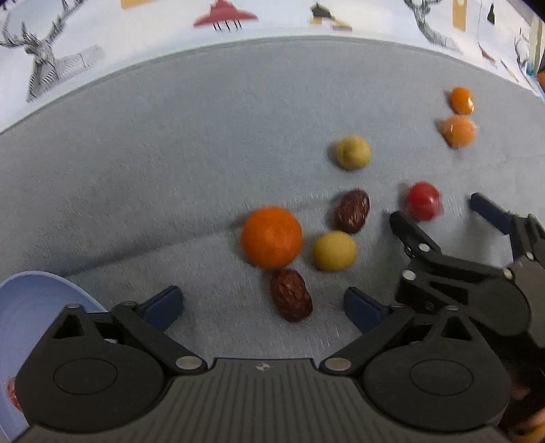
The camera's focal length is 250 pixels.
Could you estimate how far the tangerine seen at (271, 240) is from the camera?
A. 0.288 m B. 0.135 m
B
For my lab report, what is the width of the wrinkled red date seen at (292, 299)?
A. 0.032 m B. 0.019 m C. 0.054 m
B
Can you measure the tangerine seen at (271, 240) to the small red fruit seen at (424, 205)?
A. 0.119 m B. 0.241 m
A
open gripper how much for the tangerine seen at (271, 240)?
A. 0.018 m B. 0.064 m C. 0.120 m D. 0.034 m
D
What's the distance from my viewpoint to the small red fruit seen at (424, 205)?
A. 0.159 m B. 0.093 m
A
